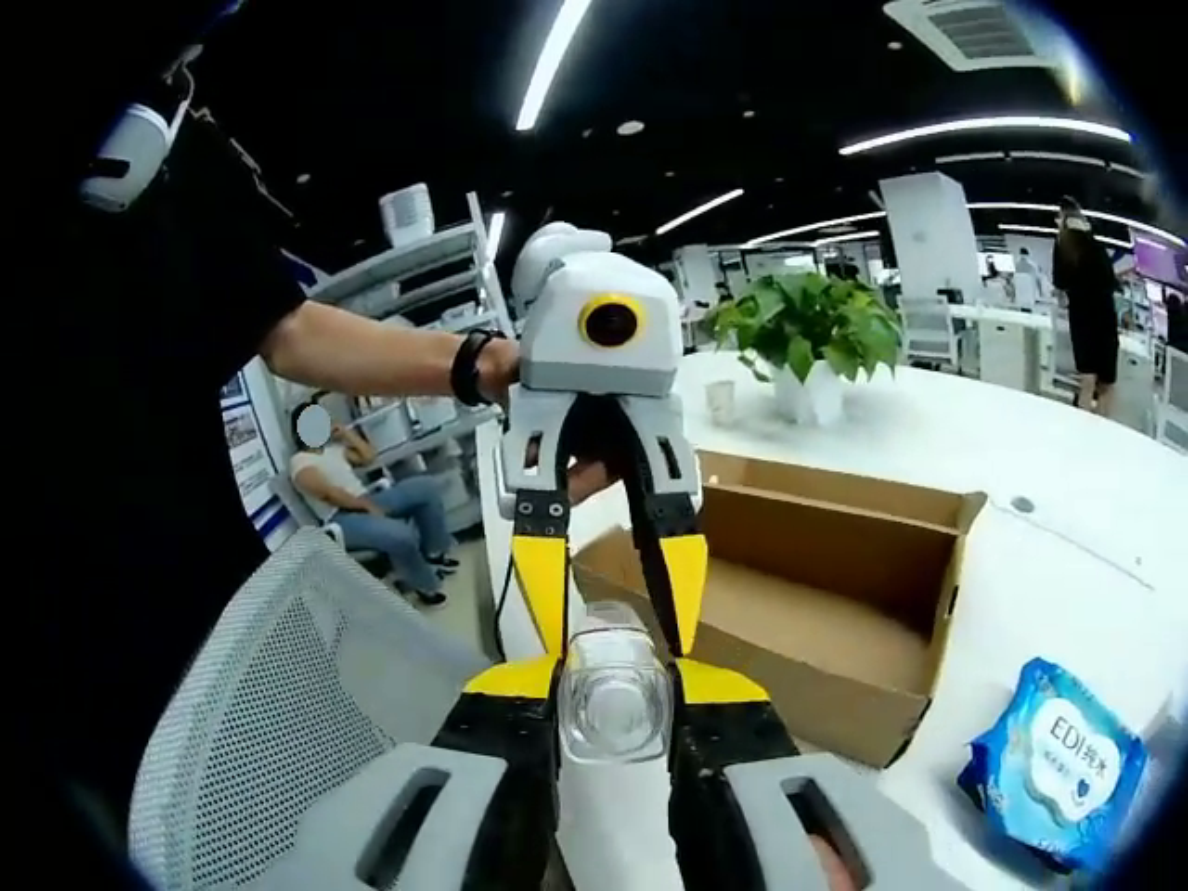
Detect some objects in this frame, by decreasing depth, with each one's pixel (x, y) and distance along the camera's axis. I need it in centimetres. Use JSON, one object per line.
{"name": "gray metal shelf", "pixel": [468, 422], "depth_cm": 217.4}
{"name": "gray metal shelf", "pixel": [461, 242], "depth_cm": 197.3}
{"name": "white paper cup", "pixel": [721, 394], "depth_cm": 79.5}
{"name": "green potted plant", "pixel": [800, 335], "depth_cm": 57.2}
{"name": "brown cardboard box", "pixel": [834, 593], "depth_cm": 31.1}
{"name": "black wristband", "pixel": [463, 377], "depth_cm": 26.3}

